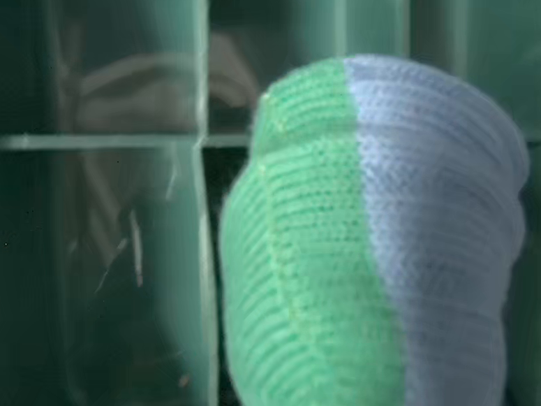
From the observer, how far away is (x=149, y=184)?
197 mm

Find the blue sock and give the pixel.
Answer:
(375, 307)

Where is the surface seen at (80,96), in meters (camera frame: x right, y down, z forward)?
(-0.068, -0.038, 0.188)

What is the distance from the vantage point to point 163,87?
19.1cm

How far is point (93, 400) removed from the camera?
0.680 ft

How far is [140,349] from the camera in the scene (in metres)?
0.207

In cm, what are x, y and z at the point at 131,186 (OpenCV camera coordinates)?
(-5.2, -0.7, 19.6)

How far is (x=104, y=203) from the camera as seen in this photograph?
196mm

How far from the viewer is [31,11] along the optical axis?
0.175m

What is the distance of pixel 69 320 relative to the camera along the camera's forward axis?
0.657 feet

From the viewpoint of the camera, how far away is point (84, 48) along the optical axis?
18.5 centimetres
